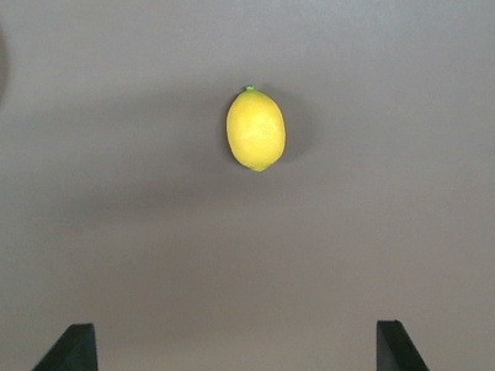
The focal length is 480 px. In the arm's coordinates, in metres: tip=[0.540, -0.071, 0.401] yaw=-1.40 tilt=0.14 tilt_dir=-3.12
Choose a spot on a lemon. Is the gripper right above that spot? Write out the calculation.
Lemon: at (256, 125)
Going straight down, the gripper lands at: (261, 128)
Error right in the image ≈ -0.005 m
Error up in the image ≈ 0.004 m
Image right, in the arm's axes = (cos(yaw), sin(yaw)) = (cos(-1.40), sin(-1.40)) = (0.170, -0.985)
Image up, in the arm's axes = (-sin(yaw), cos(yaw)) = (0.985, 0.170)
Move = error right * image right + error up * image up = -0.005 * (0.170, -0.985) + 0.004 * (0.985, 0.170) = (0.003, 0.006) m
New position = tip + move = (0.540, -0.071) + (0.003, 0.006) = (0.543, -0.065) m
Distance to move = sqrt(0.003^2 + 0.006^2) = 0.007 m
Lined up (within 0.02 m)? 0.007 < 0.02, so yes
